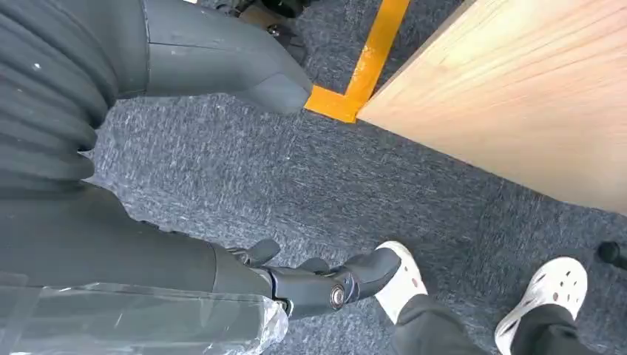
Does the camera see the surface at x=583, y=85 at a greater distance than the surface at x=591, y=237? Return a boolean. -> false
depth from camera for the surface at x=281, y=212
Use a full sentence. -> From the lens, the surface at x=281, y=212 is about 31.9 inches away.
distance from camera to the surface at x=148, y=107? Use a full sentence. -> Relative to the camera, the surface at x=148, y=107 sits at a depth of 30.6 inches.
depth from camera for the surface at x=490, y=187
Use a full sentence. -> The surface at x=490, y=187 appears at a camera distance of 32.0 inches.
